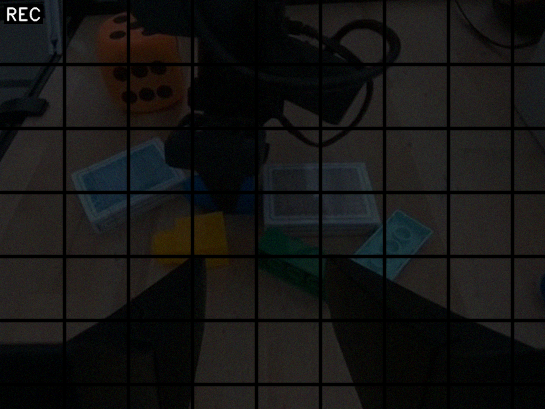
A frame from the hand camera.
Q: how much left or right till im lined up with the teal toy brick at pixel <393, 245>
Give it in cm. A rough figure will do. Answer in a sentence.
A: The lateral offset of the teal toy brick at pixel <393, 245> from the gripper fingertips is 12 centimetres to the right.
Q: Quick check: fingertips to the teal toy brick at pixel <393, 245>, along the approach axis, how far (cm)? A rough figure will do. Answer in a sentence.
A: Measured along the approach axis, the fingertips are short of the teal toy brick at pixel <393, 245> by 16 centimetres.
